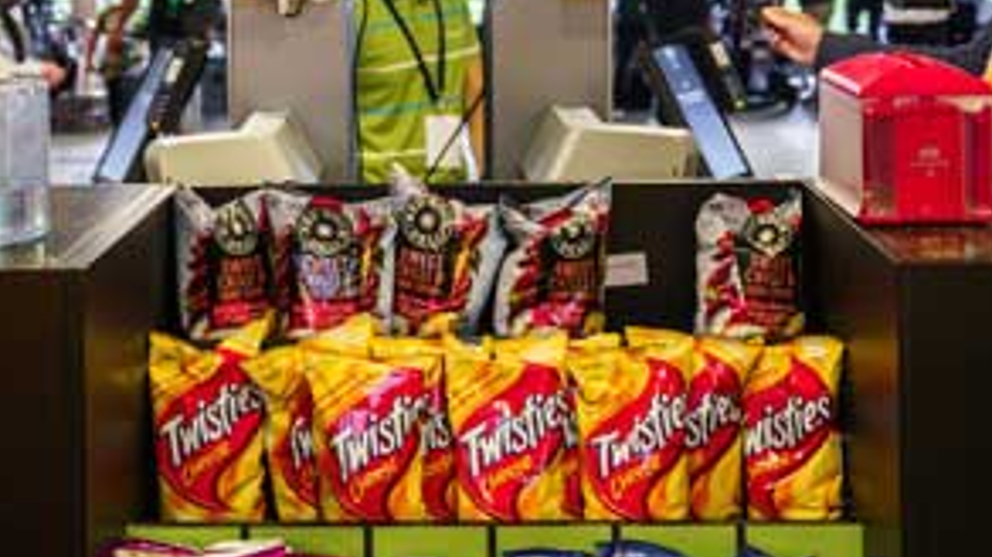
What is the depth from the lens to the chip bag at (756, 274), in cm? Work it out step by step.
Edges: (749, 194), (749, 339)
Actual size across the line of sight ≈ 15.9 cm
Apparent size = 339 − 194 = 145 px
Focal length ≈ 1760 px
Depth = focal length × actual size / apparent size = 1760 × 15.9 / 145 = 193.0 cm
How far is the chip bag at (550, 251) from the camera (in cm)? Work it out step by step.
Edges: (576, 187), (575, 335)
Actual size across the line of sight ≈ 16.8 cm
Apparent size = √((576 − 575)² + (335 − 187)²) = 148 px
Depth = focal length × actual size / apparent size = 1760 × 16.8 / 148 = 199.8 cm
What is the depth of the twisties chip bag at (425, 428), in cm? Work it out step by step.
Edges: (409, 337), (424, 521)
Actual size across the line of sight ≈ 17.9 cm
Apparent size = √((424 − 409)² + (521 − 337)²) = 185 px
Depth = focal length × actual size / apparent size = 1760 × 17.9 / 185 = 170.3 cm
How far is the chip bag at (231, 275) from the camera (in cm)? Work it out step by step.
Edges: (249, 190), (252, 341)
Actual size across the line of sight ≈ 16.6 cm
Apparent size = √((252 − 249)² + (341 − 190)²) = 151 px
Depth = focal length × actual size / apparent size = 1760 × 16.6 / 151 = 193.5 cm
